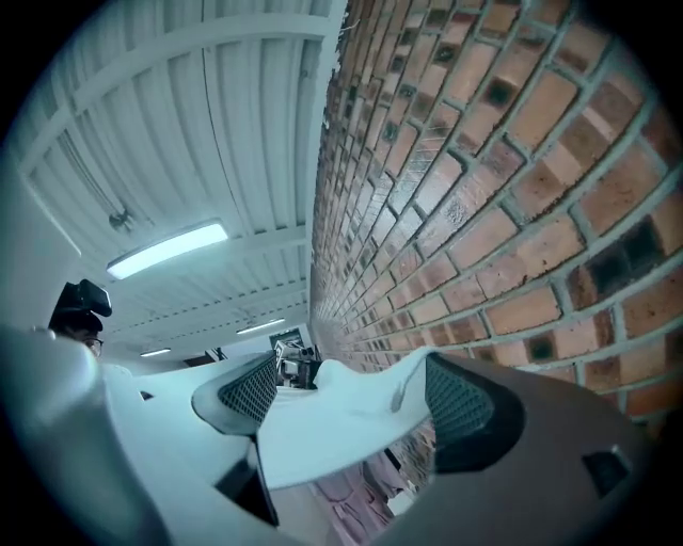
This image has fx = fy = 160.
Question: Verify: pixel (201, 321) has smaller depth from the camera than pixel (444, 348). Answer yes or no.
Answer: no

Question: pixel (235, 310) further than 500 centimetres from cam
Answer yes or no.
Answer: no

Question: Camera-to-pixel (235, 298) range? Reply in plain English.
Answer: Measured from the camera, pixel (235, 298) is 246 centimetres away.

Question: Need to know the nearer one: pixel (288, 202) or pixel (215, 328). Reply in plain English.
Answer: For pixel (288, 202) versus pixel (215, 328), closer to the camera is pixel (288, 202).

Question: How far off is pixel (370, 275) from whoever took this picture? Reply in plain English.
Answer: The z-distance from the camera to pixel (370, 275) is 54 centimetres.

